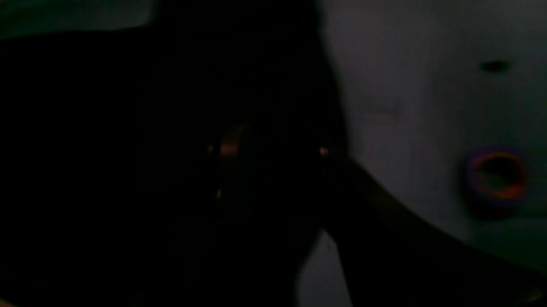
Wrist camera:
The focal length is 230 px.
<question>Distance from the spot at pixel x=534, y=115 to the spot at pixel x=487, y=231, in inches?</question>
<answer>Approx. 4.2 in.</answer>
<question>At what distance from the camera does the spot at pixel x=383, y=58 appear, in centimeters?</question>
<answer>Approx. 22.6 cm.</answer>
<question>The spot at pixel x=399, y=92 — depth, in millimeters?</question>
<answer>Approx. 217 mm.</answer>
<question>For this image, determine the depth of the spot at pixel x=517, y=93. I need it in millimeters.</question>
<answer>Approx. 199 mm.</answer>
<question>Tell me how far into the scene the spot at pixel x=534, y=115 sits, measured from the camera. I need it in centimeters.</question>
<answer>Approx. 19.4 cm.</answer>
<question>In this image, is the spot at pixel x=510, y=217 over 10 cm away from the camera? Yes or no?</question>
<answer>Yes.</answer>
